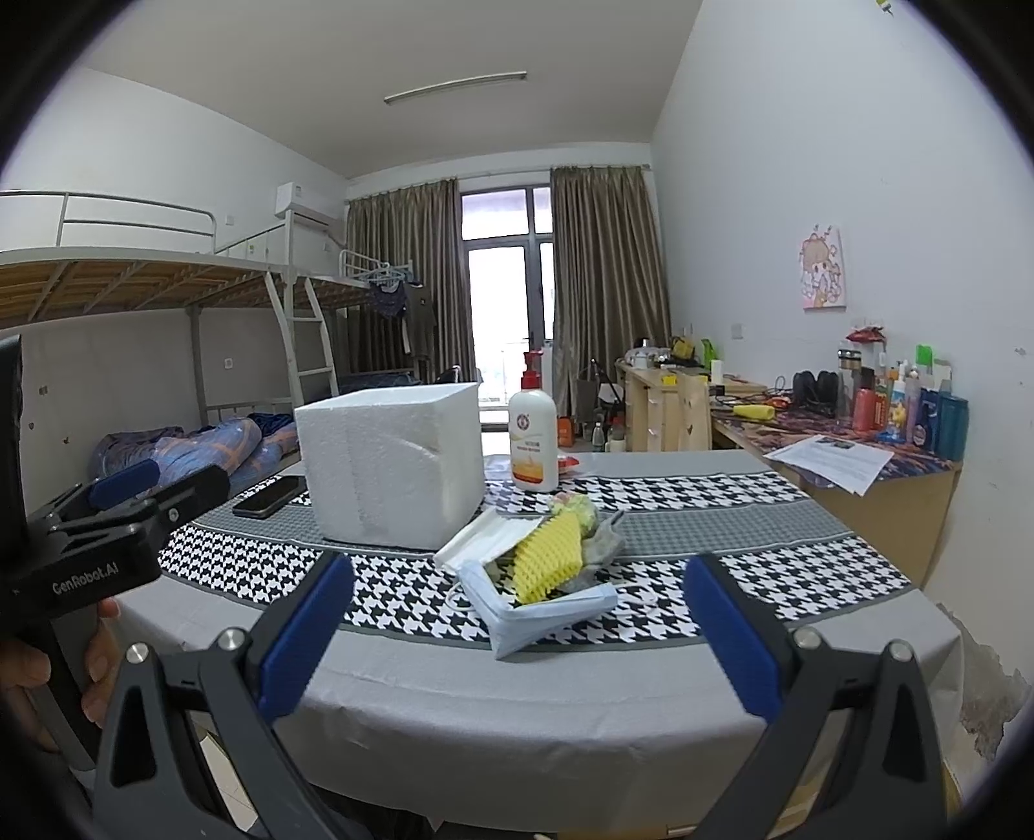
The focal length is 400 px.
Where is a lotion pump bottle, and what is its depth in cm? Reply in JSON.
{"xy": [532, 435], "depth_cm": 55.2}
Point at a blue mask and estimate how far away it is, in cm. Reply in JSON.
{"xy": [550, 615], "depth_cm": 25.1}
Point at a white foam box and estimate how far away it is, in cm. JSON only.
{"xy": [393, 468], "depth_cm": 39.4}
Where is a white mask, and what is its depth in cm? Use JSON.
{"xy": [481, 541], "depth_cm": 39.0}
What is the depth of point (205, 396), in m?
2.17
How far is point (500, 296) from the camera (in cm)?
398.4
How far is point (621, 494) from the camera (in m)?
0.55
